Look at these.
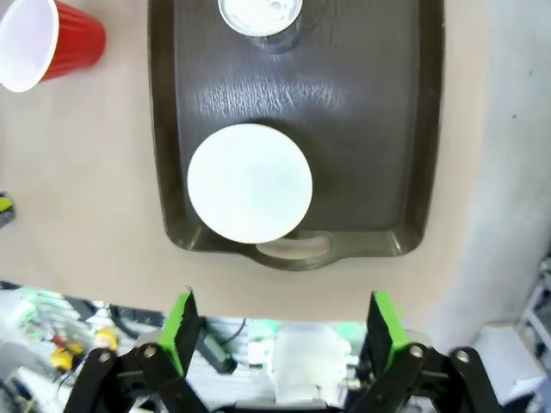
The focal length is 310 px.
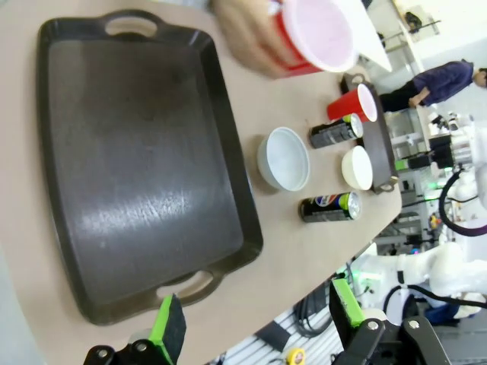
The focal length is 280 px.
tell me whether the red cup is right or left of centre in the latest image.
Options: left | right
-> right
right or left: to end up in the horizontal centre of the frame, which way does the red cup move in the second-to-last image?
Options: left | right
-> right
